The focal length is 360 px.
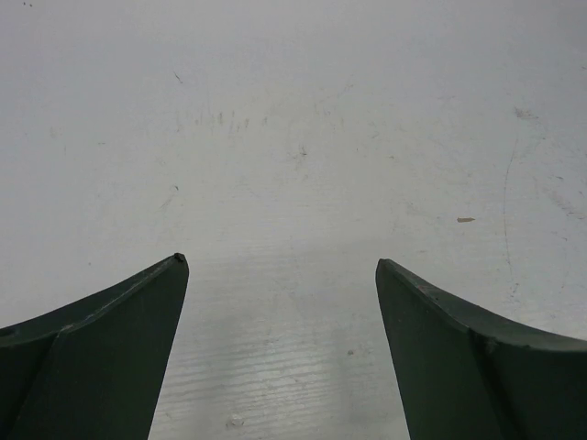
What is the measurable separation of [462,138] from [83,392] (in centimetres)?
29.5

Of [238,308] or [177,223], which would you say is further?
[177,223]

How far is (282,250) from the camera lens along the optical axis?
23.1 centimetres

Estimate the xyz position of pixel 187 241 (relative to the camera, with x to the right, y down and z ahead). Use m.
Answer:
(-0.067, 0.011, 0.232)

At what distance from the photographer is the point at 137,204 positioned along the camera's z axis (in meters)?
0.244

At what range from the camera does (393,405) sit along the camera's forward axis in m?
0.188

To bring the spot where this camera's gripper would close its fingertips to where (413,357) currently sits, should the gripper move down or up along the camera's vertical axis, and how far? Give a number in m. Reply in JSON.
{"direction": "down", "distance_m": 0.022}

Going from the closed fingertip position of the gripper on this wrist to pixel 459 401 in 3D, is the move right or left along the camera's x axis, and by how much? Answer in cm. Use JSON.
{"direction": "right", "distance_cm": 4.0}

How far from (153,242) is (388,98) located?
0.221m

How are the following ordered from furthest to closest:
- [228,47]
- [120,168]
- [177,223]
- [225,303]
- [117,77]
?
1. [228,47]
2. [117,77]
3. [120,168]
4. [177,223]
5. [225,303]

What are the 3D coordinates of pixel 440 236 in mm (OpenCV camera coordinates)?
(99, 8, 240)

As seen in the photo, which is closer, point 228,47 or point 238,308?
point 238,308

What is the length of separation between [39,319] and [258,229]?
158 millimetres

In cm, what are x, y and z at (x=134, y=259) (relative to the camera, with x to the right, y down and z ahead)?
(-9.8, 2.2, 22.4)

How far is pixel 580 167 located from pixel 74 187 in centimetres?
37.4

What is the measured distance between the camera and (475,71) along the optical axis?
1.074 feet

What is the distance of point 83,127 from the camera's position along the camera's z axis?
0.909 feet

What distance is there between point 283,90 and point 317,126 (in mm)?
50

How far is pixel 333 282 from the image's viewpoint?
221mm

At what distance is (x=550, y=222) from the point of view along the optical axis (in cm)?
24.8

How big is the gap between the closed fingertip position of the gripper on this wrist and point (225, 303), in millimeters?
78

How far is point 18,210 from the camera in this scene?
0.238m

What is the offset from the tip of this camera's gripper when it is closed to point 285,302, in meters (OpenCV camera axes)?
(0.001, 0.030, 0.065)

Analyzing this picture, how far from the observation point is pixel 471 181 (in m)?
0.264

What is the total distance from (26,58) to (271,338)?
328mm

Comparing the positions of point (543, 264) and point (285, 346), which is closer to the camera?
point (285, 346)

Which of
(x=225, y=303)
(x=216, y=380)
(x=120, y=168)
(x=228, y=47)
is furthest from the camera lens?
(x=228, y=47)
